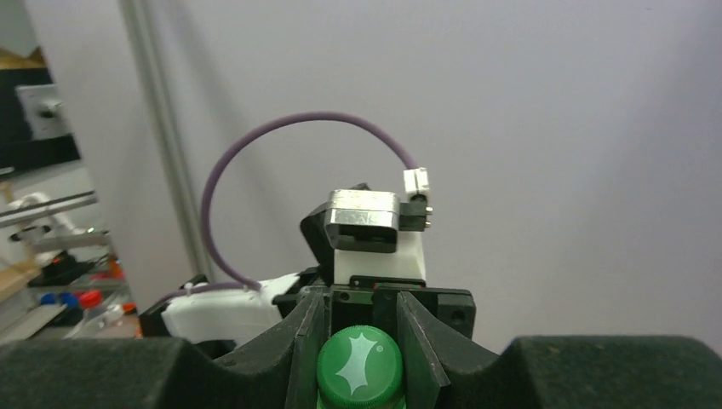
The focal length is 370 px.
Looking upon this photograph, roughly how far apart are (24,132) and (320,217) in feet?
2.878

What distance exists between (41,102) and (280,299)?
2.725 feet

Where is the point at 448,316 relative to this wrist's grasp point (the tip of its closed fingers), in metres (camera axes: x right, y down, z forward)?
(0.050, 0.028, 0.071)

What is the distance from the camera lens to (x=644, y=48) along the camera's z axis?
0.549 m

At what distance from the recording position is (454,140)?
2.042ft

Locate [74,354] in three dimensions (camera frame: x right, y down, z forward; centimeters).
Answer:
(-2.7, 1.3, 3.3)

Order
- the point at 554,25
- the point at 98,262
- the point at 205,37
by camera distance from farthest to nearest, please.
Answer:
the point at 98,262 > the point at 205,37 > the point at 554,25

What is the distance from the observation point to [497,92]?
0.590 meters

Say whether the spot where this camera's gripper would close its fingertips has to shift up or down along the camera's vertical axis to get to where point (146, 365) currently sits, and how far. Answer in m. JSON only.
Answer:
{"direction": "up", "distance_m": 0.022}

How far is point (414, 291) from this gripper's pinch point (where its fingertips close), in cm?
8.8

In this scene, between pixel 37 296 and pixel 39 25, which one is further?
pixel 37 296

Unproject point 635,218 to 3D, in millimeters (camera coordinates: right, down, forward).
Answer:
(471, 18, 643)

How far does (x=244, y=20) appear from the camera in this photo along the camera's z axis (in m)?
0.584

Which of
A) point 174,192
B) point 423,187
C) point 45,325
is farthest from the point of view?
point 45,325

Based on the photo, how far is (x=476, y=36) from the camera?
563 mm

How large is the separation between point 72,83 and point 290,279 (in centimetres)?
70.1

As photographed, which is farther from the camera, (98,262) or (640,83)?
(98,262)

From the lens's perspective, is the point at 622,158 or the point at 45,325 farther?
the point at 45,325

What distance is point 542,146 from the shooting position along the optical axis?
0.613 m

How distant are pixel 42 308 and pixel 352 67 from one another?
9.166 feet

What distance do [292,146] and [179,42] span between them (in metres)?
0.249

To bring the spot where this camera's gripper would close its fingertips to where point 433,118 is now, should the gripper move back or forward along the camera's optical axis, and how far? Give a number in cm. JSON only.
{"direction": "forward", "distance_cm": 46.6}

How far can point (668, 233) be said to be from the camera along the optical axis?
2.120 ft

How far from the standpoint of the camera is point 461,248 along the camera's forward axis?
0.692 metres

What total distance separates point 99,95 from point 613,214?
100.4 cm

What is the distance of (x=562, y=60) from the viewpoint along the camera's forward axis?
56.5 centimetres

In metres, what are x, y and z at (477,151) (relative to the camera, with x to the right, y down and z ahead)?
(0.186, -0.097, 0.625)
